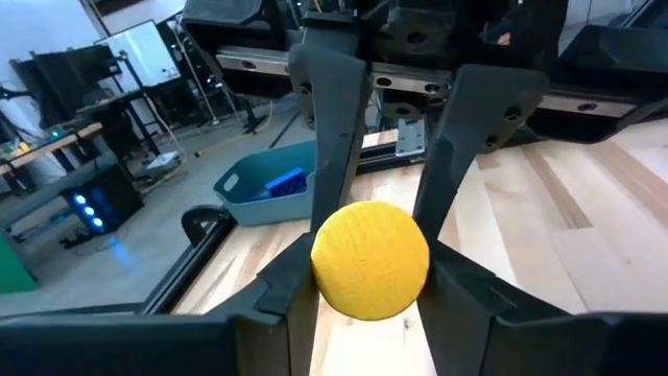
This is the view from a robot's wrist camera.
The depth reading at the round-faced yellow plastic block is 8.4 cm.
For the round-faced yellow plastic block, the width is 2.9 cm.
